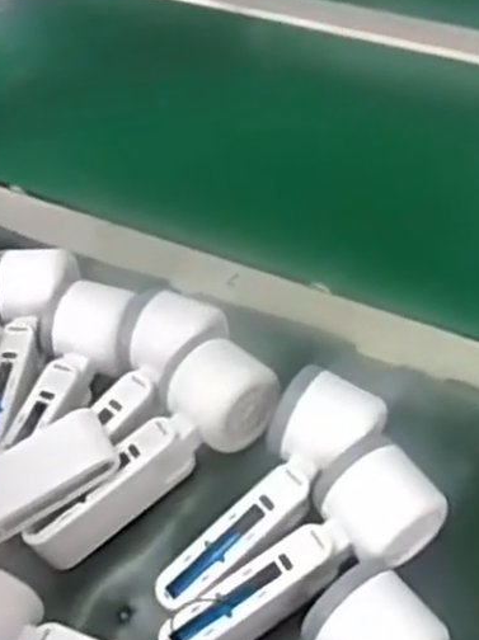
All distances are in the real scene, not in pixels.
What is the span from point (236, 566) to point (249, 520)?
0.026m

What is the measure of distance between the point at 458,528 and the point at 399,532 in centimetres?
4.6

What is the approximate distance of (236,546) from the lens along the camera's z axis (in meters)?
0.491

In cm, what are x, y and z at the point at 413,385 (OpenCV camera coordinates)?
(11.0, 4.1, 57.0)

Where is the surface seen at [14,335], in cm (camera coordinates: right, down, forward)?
(-14.5, 1.0, 58.8)

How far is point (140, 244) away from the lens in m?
0.697

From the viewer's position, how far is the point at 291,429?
52.5 cm

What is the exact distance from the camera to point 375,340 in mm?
604

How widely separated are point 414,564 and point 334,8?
604mm

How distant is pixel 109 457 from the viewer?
1.691ft

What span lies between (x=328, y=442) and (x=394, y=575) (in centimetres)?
8.5

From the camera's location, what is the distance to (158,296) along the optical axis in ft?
1.923

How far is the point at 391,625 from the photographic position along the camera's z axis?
0.452 m

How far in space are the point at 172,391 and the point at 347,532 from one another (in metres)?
0.134

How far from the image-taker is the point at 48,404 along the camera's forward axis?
555mm

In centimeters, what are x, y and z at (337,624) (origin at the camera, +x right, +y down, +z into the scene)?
(4.9, 15.0, 45.3)

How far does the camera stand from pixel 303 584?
0.487m
